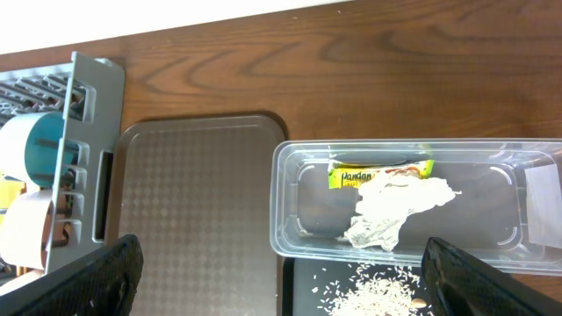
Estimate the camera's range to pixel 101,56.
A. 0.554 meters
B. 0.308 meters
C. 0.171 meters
A
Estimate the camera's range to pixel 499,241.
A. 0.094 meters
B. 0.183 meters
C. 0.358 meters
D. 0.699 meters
C
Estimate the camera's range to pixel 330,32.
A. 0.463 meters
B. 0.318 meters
A
